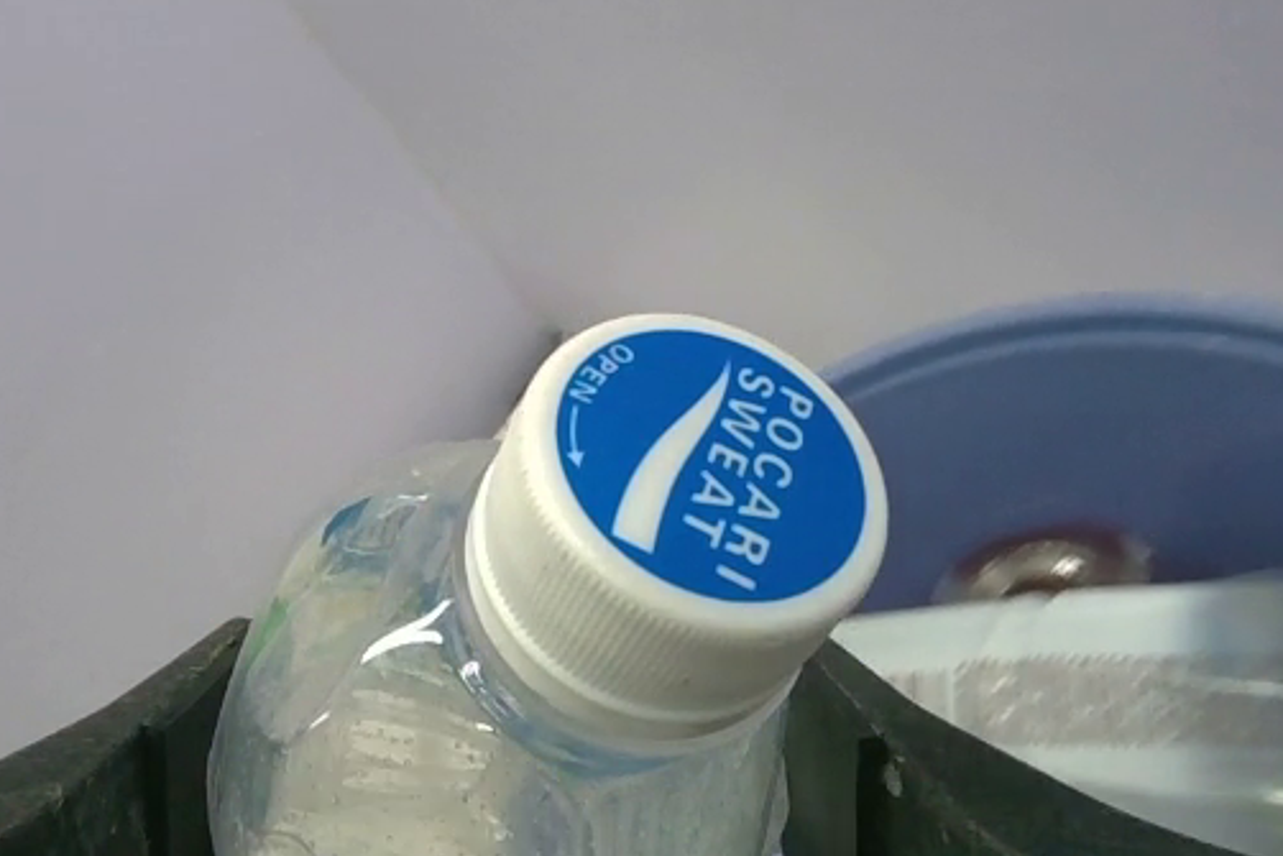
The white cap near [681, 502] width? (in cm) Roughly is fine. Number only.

3

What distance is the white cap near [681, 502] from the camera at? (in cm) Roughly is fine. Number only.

9

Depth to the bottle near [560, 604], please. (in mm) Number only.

86

